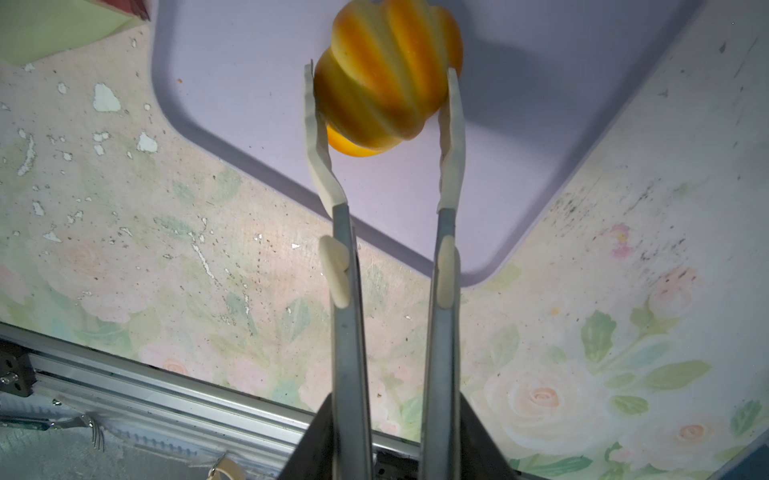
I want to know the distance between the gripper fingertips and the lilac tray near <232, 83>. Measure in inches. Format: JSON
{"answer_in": 8.2}
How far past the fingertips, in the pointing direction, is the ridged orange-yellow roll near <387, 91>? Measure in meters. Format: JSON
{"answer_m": 0.074}
